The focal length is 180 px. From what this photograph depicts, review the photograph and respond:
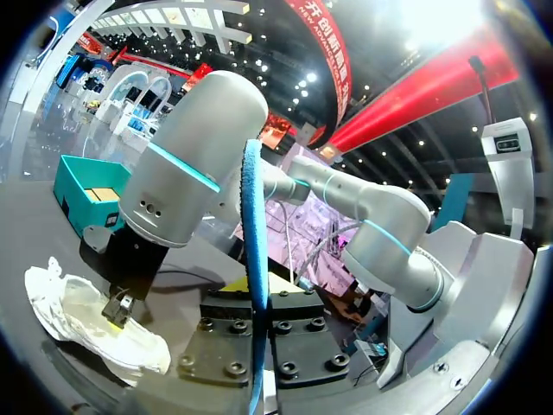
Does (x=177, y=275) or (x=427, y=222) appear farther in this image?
(x=177, y=275)

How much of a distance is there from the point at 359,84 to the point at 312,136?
10.728 ft

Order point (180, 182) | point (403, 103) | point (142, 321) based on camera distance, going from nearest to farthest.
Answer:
point (180, 182), point (142, 321), point (403, 103)

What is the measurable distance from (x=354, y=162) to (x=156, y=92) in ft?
26.153

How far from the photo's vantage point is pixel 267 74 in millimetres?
5261

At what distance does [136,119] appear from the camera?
3723mm

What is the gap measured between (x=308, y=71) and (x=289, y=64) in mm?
671

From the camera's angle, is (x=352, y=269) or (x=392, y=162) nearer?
(x=352, y=269)

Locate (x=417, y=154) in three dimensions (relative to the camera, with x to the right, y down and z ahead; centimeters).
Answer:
(502.0, -178.0, 452.1)

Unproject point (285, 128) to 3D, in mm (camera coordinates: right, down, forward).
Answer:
(639, -3219, 7038)

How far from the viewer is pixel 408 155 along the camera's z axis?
4876 millimetres

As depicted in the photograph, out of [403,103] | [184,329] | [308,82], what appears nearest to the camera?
[184,329]

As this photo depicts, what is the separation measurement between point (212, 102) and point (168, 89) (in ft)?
19.341

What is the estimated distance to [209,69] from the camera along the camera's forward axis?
18.353 ft

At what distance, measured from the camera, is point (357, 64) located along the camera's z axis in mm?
3243

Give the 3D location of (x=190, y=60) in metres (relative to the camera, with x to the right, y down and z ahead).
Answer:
(-3.325, -6.097, 5.288)

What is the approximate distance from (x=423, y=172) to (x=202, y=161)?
24.773 ft

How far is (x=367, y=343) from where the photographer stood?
2.606 feet

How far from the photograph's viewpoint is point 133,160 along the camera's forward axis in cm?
326.7

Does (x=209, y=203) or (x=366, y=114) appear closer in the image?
(x=209, y=203)

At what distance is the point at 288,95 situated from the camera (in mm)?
5883

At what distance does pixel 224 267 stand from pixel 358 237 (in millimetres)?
681

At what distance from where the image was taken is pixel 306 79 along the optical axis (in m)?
4.599
